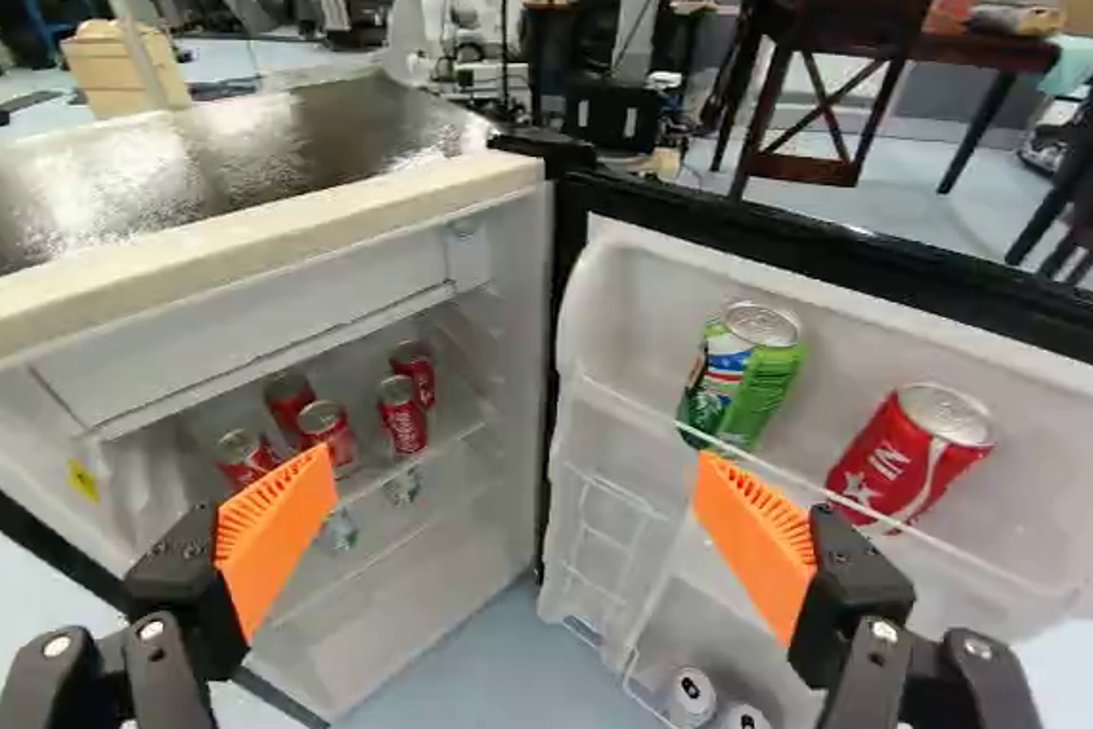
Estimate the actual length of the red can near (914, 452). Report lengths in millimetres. End to end, the red can near (914, 452) spans about 90 millimetres.
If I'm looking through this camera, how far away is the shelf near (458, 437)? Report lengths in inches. From where the picture was taken, the shelf near (458, 437) is about 25.9 inches away.
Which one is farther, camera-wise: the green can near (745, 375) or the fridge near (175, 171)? Ranking the green can near (745, 375) and the fridge near (175, 171) by depth, the farther comes out as the fridge.
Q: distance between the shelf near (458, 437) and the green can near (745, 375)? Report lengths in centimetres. The real-world distance between the shelf near (458, 437) and the green can near (745, 375) is approximately 43.9 centimetres.
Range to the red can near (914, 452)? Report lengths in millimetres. Seen from the camera, the red can near (914, 452) lies at a depth of 268 millimetres.
